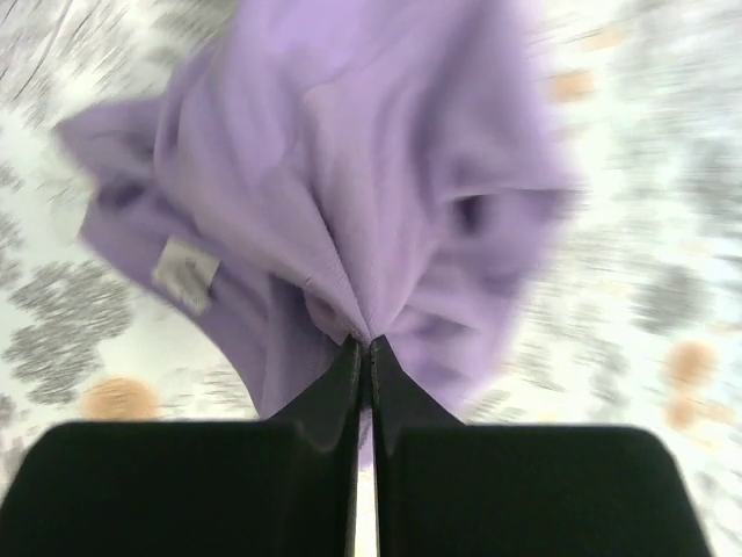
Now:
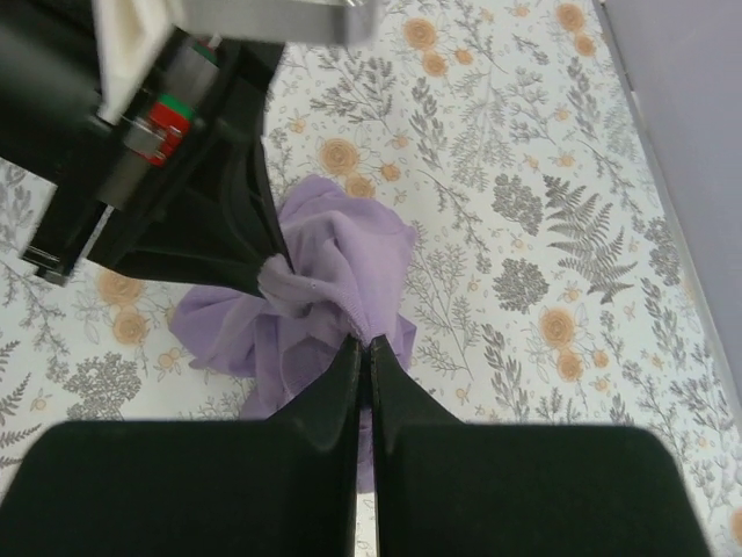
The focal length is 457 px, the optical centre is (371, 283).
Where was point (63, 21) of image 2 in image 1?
moved
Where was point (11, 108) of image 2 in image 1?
moved
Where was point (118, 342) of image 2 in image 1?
[91, 254]
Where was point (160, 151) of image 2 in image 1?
out of view
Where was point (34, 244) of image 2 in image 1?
moved
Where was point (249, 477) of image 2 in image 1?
on the gripper
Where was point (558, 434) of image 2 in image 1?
on the gripper
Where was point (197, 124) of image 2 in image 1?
moved
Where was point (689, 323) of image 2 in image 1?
out of view
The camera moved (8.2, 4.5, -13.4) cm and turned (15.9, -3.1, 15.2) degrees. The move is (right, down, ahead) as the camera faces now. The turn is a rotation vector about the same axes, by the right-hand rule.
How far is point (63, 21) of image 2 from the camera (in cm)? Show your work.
In image 1: it moved, so can't triangulate
Estimated depth ≈ 12.1 cm
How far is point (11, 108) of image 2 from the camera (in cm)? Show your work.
In image 1: it moved, so can't triangulate
Estimated depth ≈ 12.1 cm
